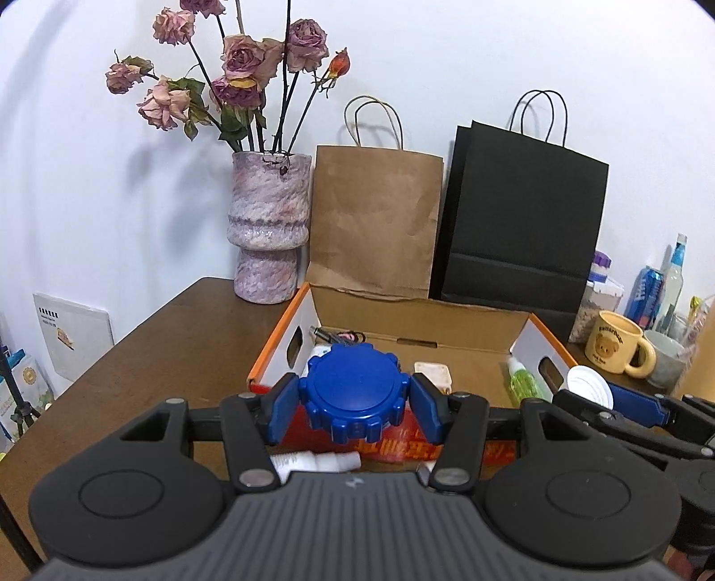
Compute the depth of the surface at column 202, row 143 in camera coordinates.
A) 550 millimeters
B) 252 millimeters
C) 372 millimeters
A) 550 millimeters
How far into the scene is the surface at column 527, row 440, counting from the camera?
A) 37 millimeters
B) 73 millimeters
B) 73 millimeters
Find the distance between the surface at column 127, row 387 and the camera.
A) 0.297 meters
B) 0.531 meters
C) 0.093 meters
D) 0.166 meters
A) 0.297 meters
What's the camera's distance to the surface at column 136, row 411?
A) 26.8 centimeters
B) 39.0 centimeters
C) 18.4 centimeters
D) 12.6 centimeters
A) 26.8 centimeters
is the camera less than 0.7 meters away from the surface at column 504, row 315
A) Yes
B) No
A) Yes
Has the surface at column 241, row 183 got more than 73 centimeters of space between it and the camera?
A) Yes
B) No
B) No
